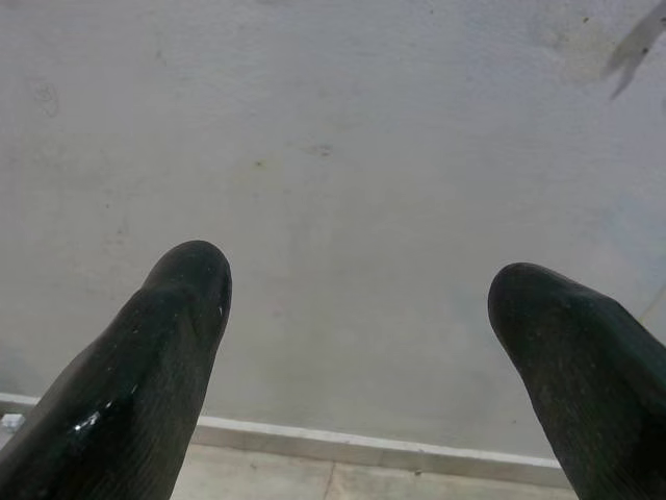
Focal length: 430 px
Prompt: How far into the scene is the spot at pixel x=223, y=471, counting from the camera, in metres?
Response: 0.822 m, roughly.

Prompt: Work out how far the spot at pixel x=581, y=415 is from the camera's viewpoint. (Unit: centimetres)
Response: Approximately 7.0 cm.

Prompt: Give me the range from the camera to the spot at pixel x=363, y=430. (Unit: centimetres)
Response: Roughly 80.9 cm.

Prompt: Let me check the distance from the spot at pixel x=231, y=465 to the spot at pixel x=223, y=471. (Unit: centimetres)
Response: I get 1.8 cm.

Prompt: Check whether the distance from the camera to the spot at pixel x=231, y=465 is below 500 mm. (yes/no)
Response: no

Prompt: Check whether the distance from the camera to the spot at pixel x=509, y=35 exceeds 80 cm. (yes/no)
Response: no

